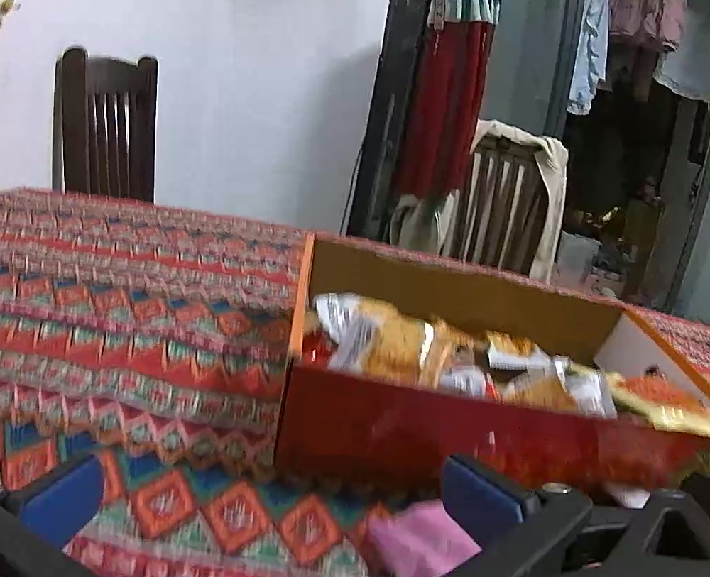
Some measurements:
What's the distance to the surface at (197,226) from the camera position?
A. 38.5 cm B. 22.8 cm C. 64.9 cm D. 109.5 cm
C

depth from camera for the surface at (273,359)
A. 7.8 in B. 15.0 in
B

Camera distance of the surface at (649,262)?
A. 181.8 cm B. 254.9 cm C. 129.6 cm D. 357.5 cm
D

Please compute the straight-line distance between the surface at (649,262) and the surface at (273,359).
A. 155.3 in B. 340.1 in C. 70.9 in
A

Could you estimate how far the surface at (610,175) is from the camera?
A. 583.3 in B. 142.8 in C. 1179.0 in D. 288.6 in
B

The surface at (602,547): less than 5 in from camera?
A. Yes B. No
A

